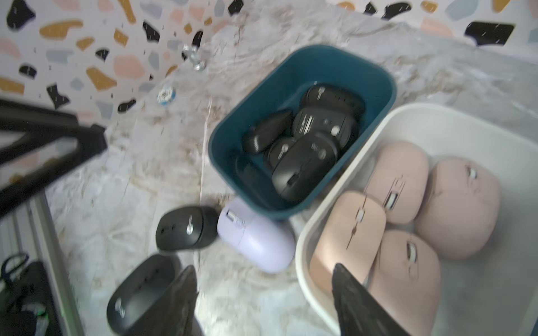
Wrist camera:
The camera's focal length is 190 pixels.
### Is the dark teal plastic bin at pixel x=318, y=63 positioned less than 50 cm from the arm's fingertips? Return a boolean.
true

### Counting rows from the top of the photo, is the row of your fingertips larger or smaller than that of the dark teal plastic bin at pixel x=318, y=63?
larger

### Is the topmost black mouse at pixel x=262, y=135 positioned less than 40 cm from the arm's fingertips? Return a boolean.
true

